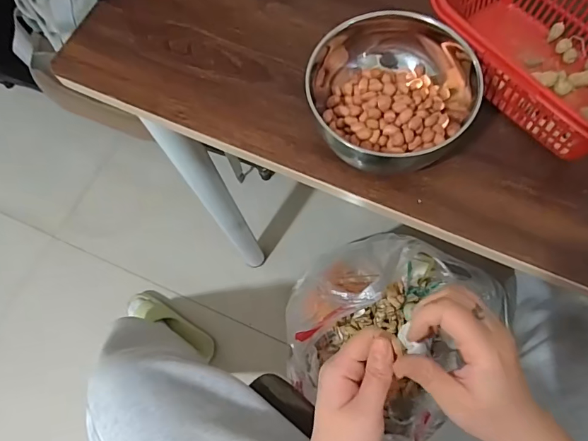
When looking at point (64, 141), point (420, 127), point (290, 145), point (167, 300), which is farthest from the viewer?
point (64, 141)

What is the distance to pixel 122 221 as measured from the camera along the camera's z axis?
1.195 meters

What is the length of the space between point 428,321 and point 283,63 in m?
0.271

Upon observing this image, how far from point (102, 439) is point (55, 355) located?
31.81 inches

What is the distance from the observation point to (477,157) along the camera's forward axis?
357mm

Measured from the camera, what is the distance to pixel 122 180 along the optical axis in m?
1.174

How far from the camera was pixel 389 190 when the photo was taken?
35.0 cm

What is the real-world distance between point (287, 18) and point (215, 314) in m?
0.852

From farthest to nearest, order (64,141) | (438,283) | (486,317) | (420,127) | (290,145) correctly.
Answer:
(64,141) > (438,283) > (290,145) > (420,127) > (486,317)

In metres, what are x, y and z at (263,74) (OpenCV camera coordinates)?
(-0.026, -0.134, 0.405)

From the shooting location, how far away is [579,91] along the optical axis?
366 millimetres

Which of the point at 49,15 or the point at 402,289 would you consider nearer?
the point at 49,15

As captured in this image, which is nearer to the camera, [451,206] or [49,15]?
[451,206]

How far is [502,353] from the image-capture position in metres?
0.265

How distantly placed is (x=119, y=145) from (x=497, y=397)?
1102 millimetres

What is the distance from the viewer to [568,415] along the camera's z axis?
18.64 inches

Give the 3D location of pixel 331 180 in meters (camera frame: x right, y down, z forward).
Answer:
(0.033, -0.033, 0.360)

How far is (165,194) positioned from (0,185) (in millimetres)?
554

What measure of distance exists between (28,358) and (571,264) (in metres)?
1.278

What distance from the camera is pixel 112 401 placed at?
20.34 inches

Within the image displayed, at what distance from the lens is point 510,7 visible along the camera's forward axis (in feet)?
1.321

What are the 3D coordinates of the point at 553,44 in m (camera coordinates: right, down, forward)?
(0.241, -0.161, 0.384)

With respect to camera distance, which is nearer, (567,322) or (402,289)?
(567,322)
